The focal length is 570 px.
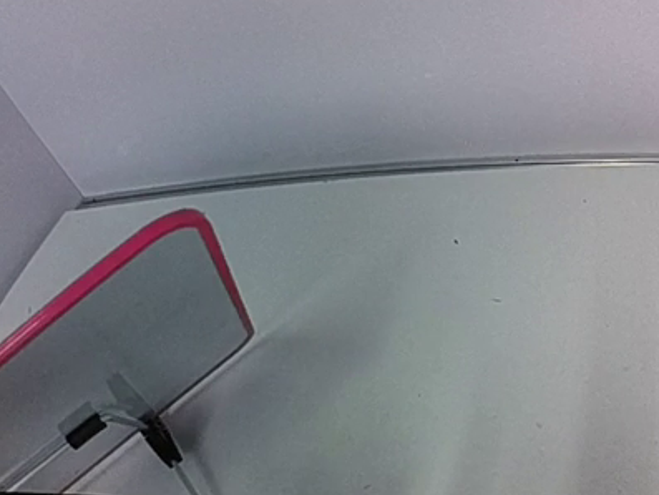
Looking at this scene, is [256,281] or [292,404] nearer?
[292,404]

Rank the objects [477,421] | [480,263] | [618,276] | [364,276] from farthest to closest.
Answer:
[364,276]
[480,263]
[618,276]
[477,421]

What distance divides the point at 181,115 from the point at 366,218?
0.950 ft

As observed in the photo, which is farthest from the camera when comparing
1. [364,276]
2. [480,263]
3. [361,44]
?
[361,44]

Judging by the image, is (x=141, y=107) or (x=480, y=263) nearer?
(x=480, y=263)

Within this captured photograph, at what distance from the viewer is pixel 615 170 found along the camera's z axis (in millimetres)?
487

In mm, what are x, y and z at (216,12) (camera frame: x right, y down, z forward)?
(-117, -248, 560)

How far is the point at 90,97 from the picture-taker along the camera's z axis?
716mm

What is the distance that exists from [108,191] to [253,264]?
1.349 ft

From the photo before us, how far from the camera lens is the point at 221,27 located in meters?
0.575

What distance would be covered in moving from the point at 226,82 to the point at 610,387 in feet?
1.647

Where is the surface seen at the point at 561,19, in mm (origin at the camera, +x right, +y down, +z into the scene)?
(201, -203, 448)

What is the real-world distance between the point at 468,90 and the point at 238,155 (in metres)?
0.307

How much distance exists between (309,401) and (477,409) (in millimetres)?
131

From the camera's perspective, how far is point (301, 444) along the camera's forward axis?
1.330 feet

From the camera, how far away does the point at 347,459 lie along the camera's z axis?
1.258ft

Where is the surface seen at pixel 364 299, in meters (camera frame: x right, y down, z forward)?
(0.030, 0.045, 0.487)

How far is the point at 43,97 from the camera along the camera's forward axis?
2.436 ft

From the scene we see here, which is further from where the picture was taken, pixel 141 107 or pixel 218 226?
pixel 141 107

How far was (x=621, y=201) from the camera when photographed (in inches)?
17.99

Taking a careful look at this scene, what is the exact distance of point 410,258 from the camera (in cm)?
50.1

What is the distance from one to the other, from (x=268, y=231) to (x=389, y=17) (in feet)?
0.832

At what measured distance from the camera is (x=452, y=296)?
454 mm
